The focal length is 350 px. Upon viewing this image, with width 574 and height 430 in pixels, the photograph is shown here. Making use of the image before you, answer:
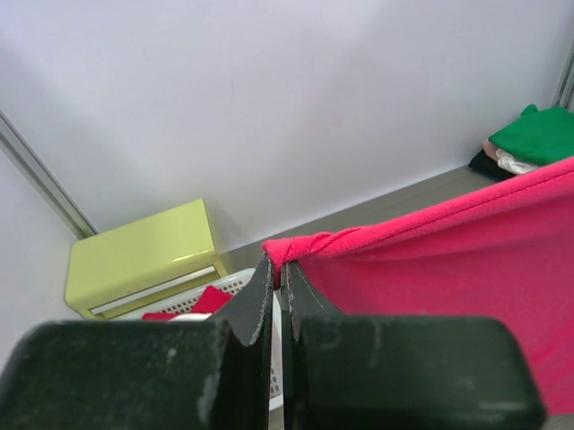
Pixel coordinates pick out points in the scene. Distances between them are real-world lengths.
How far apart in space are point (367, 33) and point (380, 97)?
138 millimetres

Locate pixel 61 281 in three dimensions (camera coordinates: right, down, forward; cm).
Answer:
(-40.1, 11.5, 61.8)

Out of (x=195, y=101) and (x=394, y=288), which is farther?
(x=195, y=101)

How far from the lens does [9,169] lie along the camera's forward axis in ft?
1.909

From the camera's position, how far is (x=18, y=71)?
55.1cm

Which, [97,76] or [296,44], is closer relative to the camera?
[97,76]

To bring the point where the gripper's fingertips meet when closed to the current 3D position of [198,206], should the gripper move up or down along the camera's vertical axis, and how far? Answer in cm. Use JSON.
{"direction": "up", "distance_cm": 3.9}

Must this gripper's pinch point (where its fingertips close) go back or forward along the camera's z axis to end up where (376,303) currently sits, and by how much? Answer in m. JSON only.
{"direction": "forward", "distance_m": 0.023}

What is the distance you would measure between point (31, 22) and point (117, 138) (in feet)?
0.678

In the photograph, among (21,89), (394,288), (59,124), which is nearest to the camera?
(394,288)

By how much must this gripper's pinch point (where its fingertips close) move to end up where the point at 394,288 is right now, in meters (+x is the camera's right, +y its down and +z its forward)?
(0.055, 0.017, 0.023)

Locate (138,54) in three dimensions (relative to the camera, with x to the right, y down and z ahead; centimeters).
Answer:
(-25.0, -27.3, 58.5)

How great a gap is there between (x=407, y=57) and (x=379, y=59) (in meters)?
0.064

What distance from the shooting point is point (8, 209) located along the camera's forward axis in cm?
54.7

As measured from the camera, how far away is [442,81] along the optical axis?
2.560 feet

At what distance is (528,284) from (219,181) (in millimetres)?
660

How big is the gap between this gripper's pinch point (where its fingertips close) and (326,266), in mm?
22

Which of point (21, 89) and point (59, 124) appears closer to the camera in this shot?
point (21, 89)

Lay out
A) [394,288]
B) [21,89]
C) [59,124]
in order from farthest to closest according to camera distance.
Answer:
1. [59,124]
2. [21,89]
3. [394,288]

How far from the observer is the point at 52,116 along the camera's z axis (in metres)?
0.602

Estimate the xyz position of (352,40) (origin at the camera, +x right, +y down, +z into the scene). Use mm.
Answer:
(123, -339, 673)

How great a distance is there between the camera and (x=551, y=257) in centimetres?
18.0

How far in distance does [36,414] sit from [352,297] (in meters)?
0.149

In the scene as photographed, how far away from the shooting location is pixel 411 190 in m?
0.911

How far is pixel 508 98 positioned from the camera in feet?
2.839

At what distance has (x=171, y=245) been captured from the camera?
25.67 inches

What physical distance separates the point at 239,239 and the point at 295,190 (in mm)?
190
